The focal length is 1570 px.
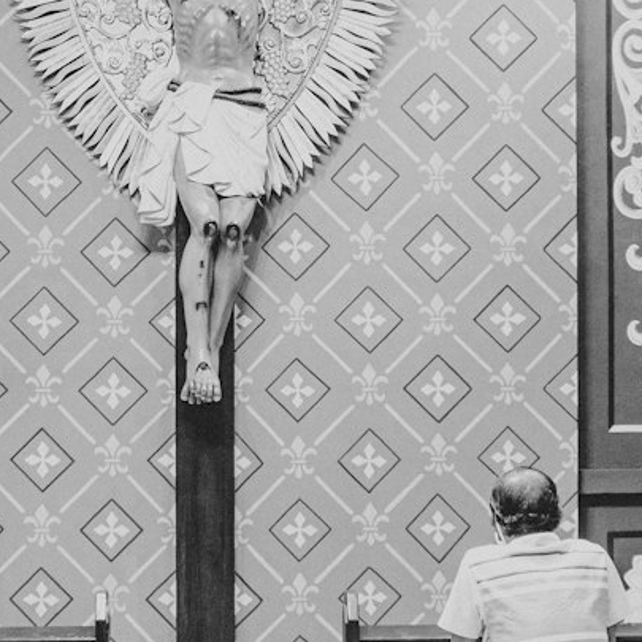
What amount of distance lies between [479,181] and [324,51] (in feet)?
2.40

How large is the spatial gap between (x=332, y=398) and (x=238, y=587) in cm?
75

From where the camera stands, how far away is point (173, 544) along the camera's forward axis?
18.3 ft

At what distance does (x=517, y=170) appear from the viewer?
574cm

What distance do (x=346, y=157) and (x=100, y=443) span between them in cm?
136

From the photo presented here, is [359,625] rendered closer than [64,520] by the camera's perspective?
Yes

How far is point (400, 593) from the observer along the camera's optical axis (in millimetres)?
5626

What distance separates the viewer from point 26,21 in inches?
222

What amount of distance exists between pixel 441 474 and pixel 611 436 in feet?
2.10

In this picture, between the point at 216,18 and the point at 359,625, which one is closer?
the point at 359,625

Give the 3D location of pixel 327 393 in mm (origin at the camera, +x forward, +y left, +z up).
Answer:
(5653, -21, -263)

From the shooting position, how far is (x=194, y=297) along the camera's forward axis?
543 cm

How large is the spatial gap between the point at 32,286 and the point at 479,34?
73.0 inches

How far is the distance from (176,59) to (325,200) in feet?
2.40

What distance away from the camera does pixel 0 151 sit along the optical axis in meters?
5.60

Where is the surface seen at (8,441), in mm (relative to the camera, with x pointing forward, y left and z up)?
(5537, 1116, -430)

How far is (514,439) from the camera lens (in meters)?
5.67

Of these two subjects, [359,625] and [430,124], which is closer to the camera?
[359,625]

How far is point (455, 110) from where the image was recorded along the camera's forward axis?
5.74 meters

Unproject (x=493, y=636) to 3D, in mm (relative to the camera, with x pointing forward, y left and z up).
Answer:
(3191, -349, -639)

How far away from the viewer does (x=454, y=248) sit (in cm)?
571
